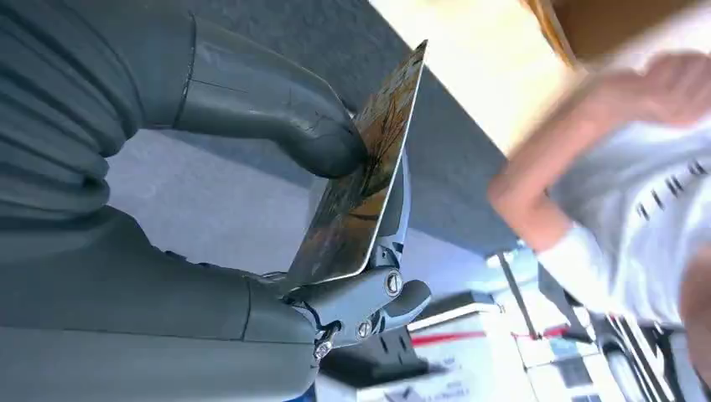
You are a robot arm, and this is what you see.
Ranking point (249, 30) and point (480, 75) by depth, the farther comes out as point (249, 30).
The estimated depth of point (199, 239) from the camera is 2.33 metres.
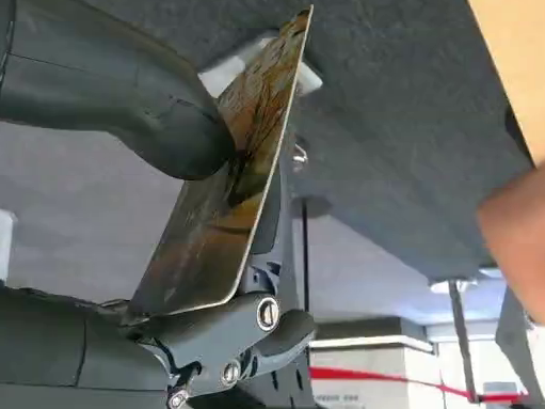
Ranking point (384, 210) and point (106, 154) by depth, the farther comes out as point (384, 210).
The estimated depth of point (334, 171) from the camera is 2.15 metres.
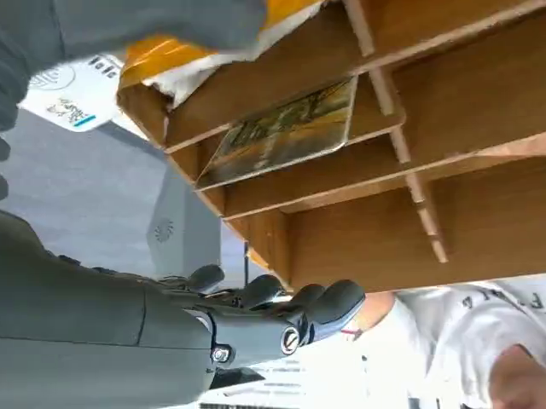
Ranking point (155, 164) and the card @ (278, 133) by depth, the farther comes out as point (155, 164).
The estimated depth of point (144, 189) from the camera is 2.26 metres.
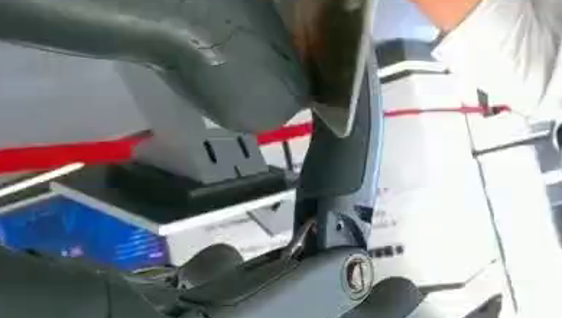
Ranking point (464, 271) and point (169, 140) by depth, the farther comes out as point (464, 271).
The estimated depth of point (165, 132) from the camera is 1.24 metres.
